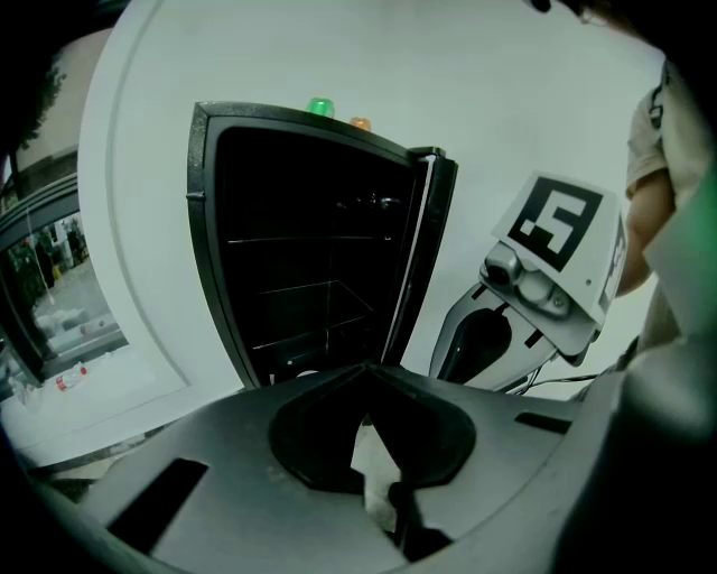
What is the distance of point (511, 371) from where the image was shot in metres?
0.082

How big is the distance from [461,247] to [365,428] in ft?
3.008

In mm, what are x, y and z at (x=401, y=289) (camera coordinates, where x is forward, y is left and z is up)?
(380, -90, -8)

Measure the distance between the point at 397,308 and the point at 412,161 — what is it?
1.036 feet

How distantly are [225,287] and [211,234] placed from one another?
0.230ft

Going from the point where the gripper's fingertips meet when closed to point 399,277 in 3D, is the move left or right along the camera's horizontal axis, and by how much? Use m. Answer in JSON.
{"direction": "right", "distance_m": 0.075}

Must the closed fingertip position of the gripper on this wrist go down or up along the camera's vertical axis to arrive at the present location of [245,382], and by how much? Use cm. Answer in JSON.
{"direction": "down", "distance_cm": 13.4}

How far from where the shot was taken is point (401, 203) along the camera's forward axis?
12.39 inches

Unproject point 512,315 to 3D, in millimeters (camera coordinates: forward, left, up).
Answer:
(98, -109, -21)

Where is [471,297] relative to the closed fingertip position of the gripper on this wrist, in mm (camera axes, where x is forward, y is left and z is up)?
(22, -87, 44)

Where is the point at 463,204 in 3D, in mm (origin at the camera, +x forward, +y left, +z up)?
(523, -365, 296)

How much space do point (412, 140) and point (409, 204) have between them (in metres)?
0.502

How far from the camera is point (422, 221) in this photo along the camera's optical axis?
30.7cm

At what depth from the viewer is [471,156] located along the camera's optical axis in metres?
0.445

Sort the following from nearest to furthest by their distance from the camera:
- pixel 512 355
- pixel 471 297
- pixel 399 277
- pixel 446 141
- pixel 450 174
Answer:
pixel 512 355
pixel 471 297
pixel 450 174
pixel 399 277
pixel 446 141

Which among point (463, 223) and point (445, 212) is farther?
point (463, 223)

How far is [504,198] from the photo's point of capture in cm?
42.6

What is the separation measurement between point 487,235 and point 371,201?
0.465 meters

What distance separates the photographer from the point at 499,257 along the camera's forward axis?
0.306 ft

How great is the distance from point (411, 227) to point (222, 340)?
391 mm

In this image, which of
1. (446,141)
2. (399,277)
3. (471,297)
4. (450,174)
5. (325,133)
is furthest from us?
(446,141)

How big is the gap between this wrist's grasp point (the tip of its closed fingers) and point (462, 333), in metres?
0.085

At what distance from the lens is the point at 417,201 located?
0.301 metres

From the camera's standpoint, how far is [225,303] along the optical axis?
19.3cm

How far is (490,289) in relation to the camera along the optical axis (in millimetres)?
118

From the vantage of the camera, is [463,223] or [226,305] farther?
[463,223]

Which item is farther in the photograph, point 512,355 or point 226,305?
point 226,305
